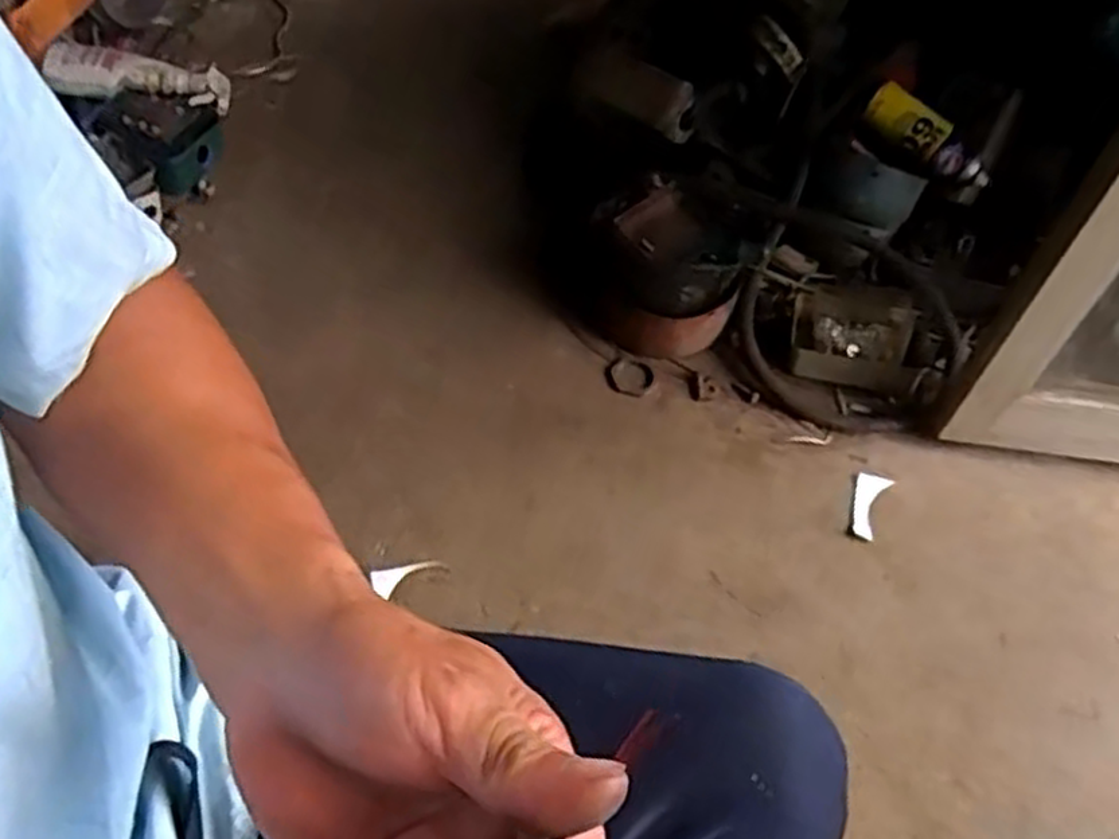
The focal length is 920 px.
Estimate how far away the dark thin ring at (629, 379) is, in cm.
120.8
